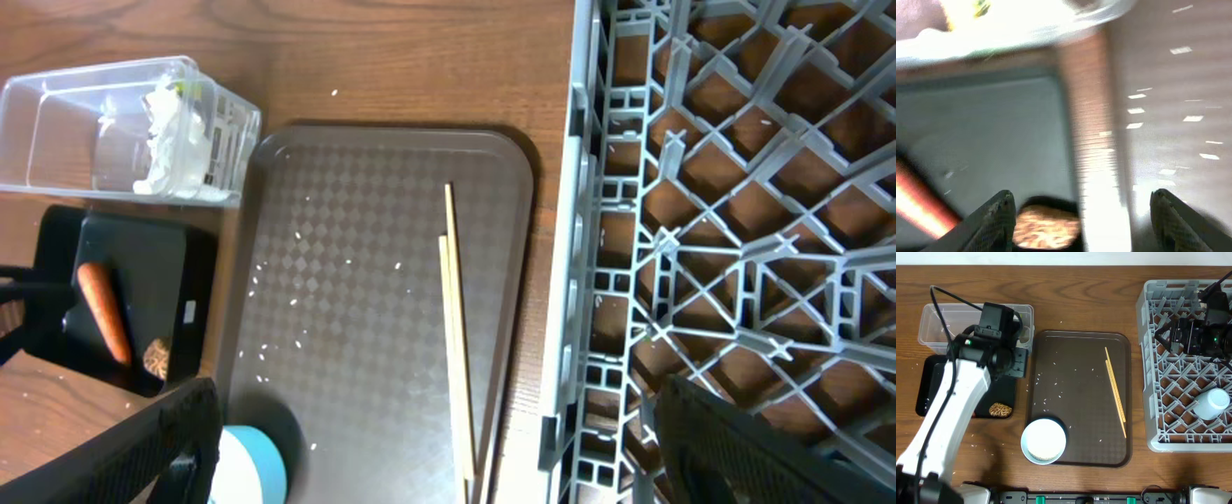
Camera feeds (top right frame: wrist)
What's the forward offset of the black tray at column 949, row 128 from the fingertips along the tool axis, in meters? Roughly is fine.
0.14 m
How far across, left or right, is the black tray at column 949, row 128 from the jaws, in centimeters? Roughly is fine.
left by 13 cm
